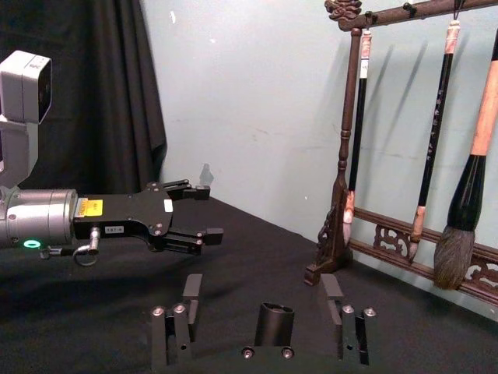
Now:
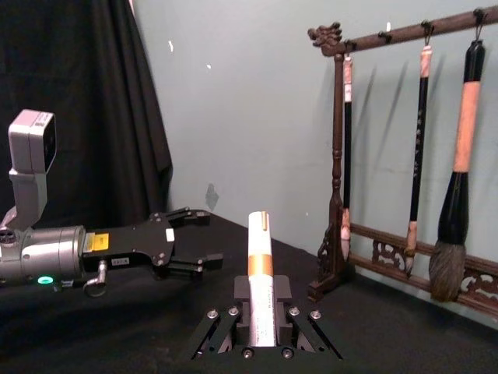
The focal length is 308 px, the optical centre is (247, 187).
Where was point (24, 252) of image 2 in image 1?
[10, 212]
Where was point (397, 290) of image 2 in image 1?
[394, 278]
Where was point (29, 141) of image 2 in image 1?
[22, 84]
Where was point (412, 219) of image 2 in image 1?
[420, 204]
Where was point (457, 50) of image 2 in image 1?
[482, 32]
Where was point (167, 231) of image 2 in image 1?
[165, 201]
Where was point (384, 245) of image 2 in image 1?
[388, 230]
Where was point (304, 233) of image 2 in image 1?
[301, 217]
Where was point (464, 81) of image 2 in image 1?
[492, 60]
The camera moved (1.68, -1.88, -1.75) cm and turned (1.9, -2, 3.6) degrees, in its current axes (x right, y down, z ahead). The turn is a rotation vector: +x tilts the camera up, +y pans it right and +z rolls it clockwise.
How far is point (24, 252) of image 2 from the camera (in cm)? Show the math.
In image 1: (10, 212)
Lens distortion: small
With the camera's turn undone = (10, 212) rotated by (-1.9, 2, -3.6) degrees = (28, 236)
Disparity in y = 236 − 252 = -16 px
Pixels from centre = 236 − 187 = 49 px
Depth = (focal length × move down − pixels from centre × move ahead) / disparity = (308 × (-1.88) − 49 × (-1.75)) / (-16) = (-579.04 − (-85.75)) / (-16) = -493.29 / (-16) = 30.8 cm
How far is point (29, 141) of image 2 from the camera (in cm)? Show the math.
In image 1: (22, 84)
Lens distortion: small
With the camera's turn undone = (22, 84) rotated by (-1.9, 2, -3.6) degrees = (35, 111)
Disparity in y = 111 − 141 = -30 px
Pixels from centre = 111 − 187 = -76 px
Depth = (focal length × move down − pixels from centre × move ahead) / disparity = (308 × (-1.88) − (-76) × (-1.75)) / (-30) = (-579.04 − 133) / (-30) = -712.04 / (-30) = 23.7 cm
